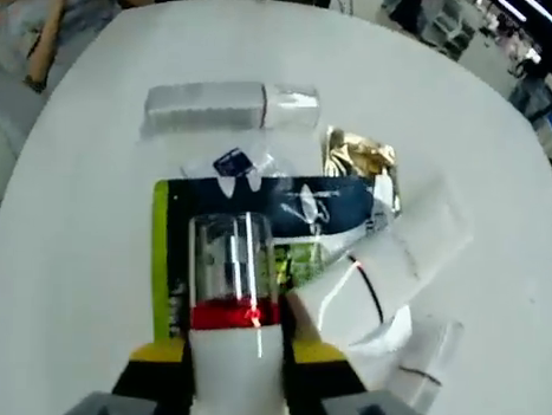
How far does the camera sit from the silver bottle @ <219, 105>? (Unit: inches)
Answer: 5.9
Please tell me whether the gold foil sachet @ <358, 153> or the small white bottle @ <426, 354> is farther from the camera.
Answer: gold foil sachet
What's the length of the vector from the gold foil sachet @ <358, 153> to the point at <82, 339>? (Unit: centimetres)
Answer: 22.8
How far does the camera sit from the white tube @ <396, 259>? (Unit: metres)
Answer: 0.122
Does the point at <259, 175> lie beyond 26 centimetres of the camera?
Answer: no
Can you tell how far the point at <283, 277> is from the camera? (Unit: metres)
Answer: 0.132
